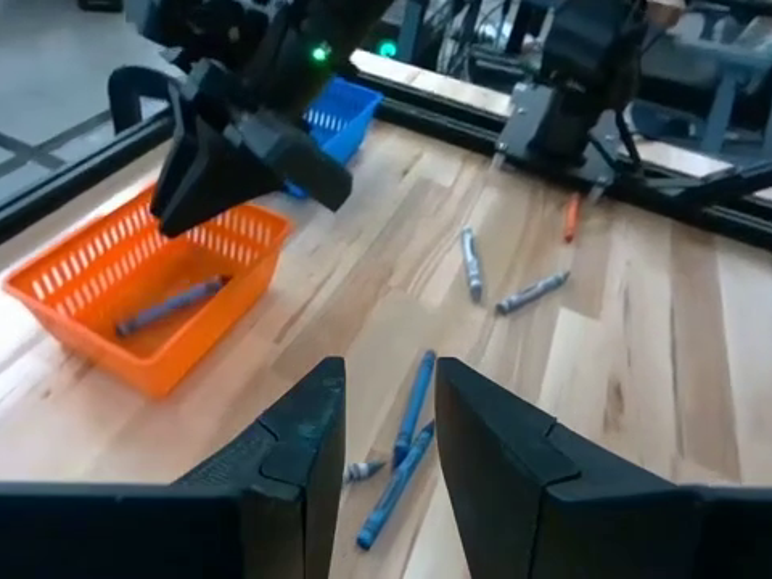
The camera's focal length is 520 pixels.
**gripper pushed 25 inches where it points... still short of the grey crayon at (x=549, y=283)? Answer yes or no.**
No.

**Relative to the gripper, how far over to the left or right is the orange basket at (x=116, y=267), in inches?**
Left by 6.9 inches.

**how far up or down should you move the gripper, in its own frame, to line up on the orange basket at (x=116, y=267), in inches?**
Down by 2.1 inches.

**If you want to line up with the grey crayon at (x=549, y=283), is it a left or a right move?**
Right.

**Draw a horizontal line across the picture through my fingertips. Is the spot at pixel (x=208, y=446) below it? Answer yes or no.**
Yes.

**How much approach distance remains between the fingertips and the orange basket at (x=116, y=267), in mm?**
257 millimetres.

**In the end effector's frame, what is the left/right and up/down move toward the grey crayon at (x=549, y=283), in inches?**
Right by 6.2 inches, down by 3.4 inches.

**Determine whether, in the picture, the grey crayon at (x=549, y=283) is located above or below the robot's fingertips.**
Above.

